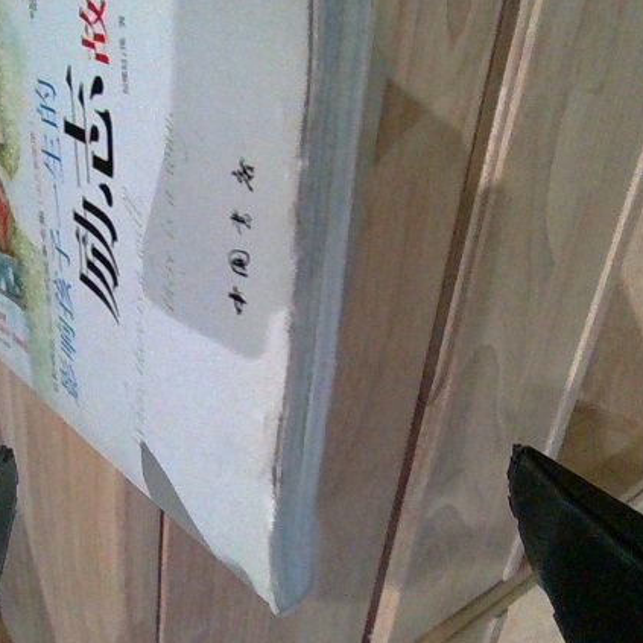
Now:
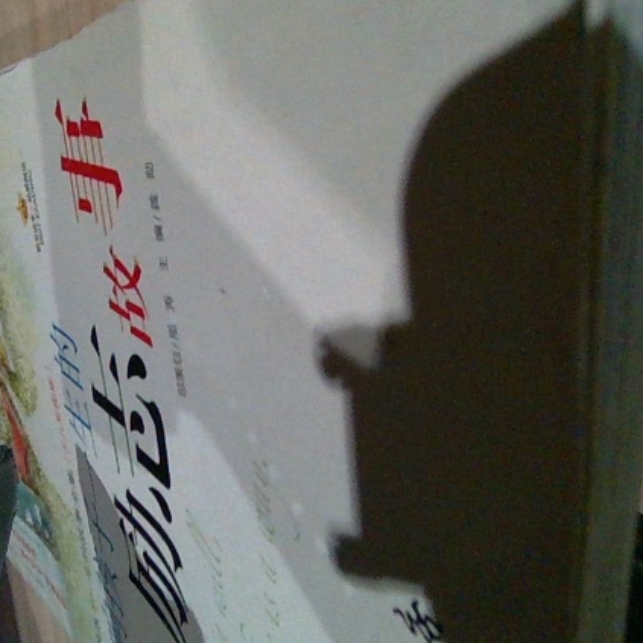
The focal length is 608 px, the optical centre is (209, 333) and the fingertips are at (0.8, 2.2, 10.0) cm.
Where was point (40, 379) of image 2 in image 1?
[23, 137]
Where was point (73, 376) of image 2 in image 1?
[50, 118]
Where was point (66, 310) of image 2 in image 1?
[49, 62]
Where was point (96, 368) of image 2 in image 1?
[68, 102]
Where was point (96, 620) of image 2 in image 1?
[52, 341]
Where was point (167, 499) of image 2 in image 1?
[111, 187]
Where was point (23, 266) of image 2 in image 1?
[18, 37]
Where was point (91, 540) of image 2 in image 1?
[54, 265]
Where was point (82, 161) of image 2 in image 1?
out of view
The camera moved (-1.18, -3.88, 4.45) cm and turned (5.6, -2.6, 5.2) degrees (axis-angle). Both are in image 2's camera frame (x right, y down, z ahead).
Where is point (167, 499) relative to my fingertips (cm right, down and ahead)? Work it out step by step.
Match in image 1: (111, 187)
Lens distortion: small
Without the rotation = (111, 187) rotated by (-5.6, 2.6, -5.2) degrees = (131, 257)
Disparity in y = 257 - 499 = -242 px
Pixels from centre = 257 - 333 = -76 px
Depth = (focal length * move down - pixels from centre * move ahead) / disparity = (608 * (-3.88) - (-76) * 4.45) / (-242) = (-2359.04 - (-338.2)) / (-242) = -2020.84 / (-242) = 8.4 cm
Right of the camera = (x - centre x) * depth / focal length = (167 - 209) * 8.4 / 608 = -0.6 cm
Down from the camera = (y - centre y) * depth / focal length = (499 - 333) * 8.4 / 608 = 2.3 cm
From the fingertips = (right, down, depth) - fingertips = (-0.6, 2.3, 8.4) - (0.8, 2.2, 10.0) = (-1.4, 0.1, -1.6) cm
Is that point where the fingertips would close? yes
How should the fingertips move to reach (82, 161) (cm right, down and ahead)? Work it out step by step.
Match in image 1: out of view, so can't triangulate
Estimated depth: about 8.9 cm
Right of the camera = (x - centre x) * depth / focal length = (82 - 209) * 8.9 / 608 = -1.9 cm
Down from the camera = (y - centre y) * depth / focal length = (161 - 333) * 8.9 / 608 = -2.5 cm
From the fingertips = (right, down, depth) - fingertips = (-1.9, -2.5, 8.9) - (0.8, 2.2, 10.0) = (-2.7, -4.7, -1.1) cm
Is that point where the fingertips would close? no
